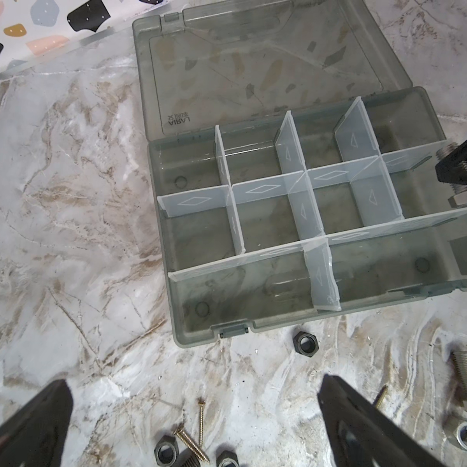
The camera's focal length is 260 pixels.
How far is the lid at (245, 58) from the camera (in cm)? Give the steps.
Physical span ~ 30.7 cm
Edge pixels: (140, 80), (380, 31)
Span in the image = sqrt((380 - 140)**2 + (80 - 31)**2) = 245 px
Depth = focal length * physical span / span in the image = 260 * 30.7 / 245 = 32.6 cm
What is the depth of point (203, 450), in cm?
25.8
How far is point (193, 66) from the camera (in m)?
0.354
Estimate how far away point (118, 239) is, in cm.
30.8
